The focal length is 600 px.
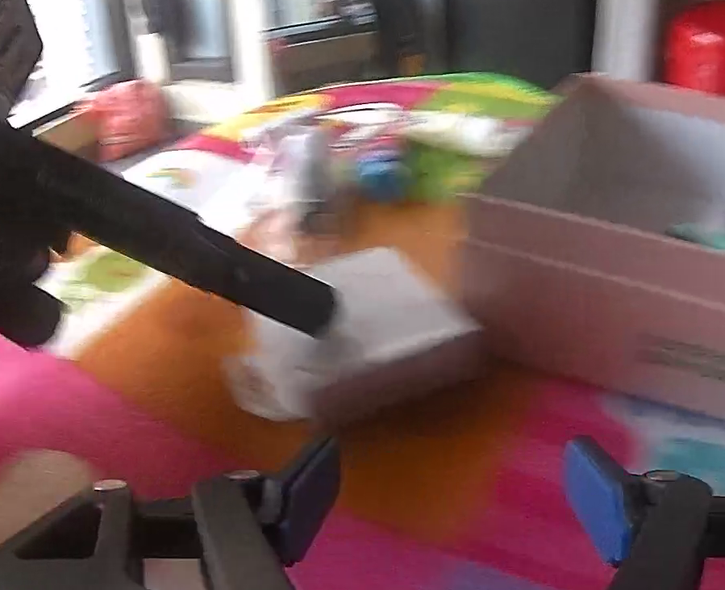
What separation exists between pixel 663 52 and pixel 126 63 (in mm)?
1894

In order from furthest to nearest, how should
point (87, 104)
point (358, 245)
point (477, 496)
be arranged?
point (87, 104)
point (358, 245)
point (477, 496)

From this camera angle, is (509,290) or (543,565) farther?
(509,290)

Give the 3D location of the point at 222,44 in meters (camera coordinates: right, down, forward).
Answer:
(-0.481, -0.817, 1.837)

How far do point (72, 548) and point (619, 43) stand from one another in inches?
49.28

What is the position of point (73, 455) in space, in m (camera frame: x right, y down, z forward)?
(-0.114, 0.061, 0.210)

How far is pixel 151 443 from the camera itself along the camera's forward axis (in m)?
0.21

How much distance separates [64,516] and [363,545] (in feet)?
0.38

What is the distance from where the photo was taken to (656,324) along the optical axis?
18.8 cm

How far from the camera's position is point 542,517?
17.4 centimetres

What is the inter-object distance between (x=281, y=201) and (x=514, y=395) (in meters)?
0.17

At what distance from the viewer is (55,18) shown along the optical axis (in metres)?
1.89

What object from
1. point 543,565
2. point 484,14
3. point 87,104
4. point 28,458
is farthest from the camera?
point 87,104

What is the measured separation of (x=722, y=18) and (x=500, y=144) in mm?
938

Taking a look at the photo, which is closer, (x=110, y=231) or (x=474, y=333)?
(x=110, y=231)

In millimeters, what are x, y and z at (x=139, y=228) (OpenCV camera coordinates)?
(-67, -20, 170)

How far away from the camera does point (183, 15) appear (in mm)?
1886

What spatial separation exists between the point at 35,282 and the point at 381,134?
0.25 meters

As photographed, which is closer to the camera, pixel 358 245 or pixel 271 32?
pixel 358 245

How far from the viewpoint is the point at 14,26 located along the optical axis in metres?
0.17

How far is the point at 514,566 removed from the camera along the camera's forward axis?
0.16m

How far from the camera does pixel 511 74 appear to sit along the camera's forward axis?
1.26 metres

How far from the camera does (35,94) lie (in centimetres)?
193.2
